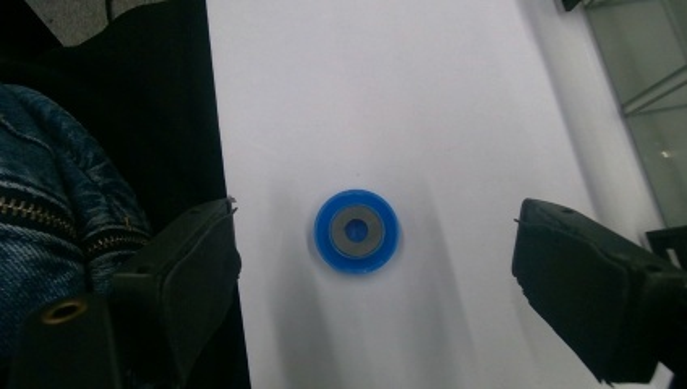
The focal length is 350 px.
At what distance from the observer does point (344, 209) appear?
121 millimetres

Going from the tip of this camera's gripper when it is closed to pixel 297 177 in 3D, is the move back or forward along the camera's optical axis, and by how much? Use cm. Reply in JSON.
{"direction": "forward", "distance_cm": 2.0}

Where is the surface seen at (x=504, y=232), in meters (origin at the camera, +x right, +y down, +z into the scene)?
(0.059, 0.014, 0.128)

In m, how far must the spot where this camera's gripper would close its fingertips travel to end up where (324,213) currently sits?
0.018

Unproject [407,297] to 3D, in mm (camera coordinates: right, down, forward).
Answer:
(23, 36, 123)

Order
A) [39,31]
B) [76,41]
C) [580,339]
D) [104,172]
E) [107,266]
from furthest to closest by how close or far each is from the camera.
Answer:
[76,41]
[39,31]
[104,172]
[107,266]
[580,339]

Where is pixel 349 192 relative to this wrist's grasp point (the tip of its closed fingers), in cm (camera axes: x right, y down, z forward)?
(-0.7, -0.7, 1.1)

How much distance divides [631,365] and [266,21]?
15.7 cm

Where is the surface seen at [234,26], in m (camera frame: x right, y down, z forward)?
(-0.045, -0.070, 0.147)

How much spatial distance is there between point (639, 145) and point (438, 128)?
74 millimetres

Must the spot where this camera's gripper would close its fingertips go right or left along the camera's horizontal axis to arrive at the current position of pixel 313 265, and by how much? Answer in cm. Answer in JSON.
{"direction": "left", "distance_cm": 1.9}

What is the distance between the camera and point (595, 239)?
0.068m

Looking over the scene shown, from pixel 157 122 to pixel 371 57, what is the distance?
0.159 m

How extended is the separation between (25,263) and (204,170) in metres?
0.114

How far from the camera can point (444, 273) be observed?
0.410 feet

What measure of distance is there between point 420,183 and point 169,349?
3.82 inches

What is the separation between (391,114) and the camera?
0.138 m

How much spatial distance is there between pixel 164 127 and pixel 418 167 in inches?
6.97

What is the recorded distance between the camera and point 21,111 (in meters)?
0.173

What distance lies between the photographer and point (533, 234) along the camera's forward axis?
83 millimetres

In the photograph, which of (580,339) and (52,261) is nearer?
(580,339)

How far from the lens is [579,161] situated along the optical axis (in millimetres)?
133

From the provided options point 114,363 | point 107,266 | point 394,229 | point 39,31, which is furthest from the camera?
point 39,31

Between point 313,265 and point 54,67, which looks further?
point 54,67

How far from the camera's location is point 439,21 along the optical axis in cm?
14.7

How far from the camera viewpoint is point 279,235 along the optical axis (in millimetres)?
128

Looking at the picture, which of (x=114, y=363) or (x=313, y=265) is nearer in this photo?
(x=114, y=363)
